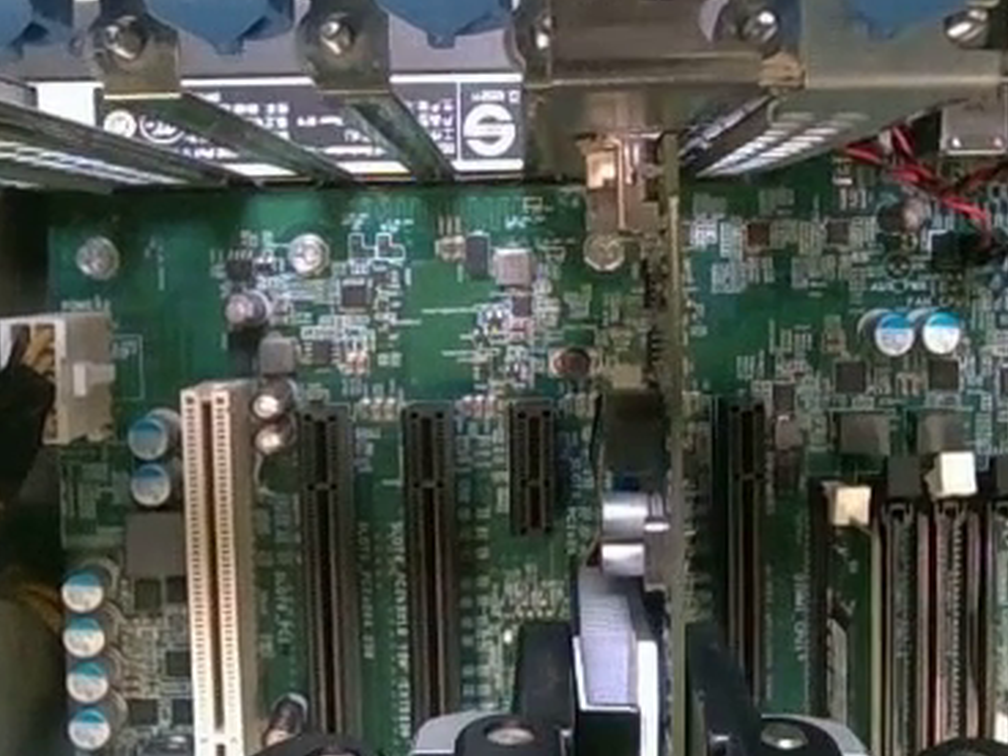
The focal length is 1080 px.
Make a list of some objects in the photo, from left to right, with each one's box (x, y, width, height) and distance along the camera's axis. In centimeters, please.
1. black expansion slot: [299, 405, 63, 329]; 21.2 cm
2. black expansion slot: [400, 403, 60, 326]; 21.0 cm
3. black expansion slot: [507, 400, 49, 137]; 21.1 cm
4. black expansion slot: [712, 400, 58, 301]; 21.2 cm

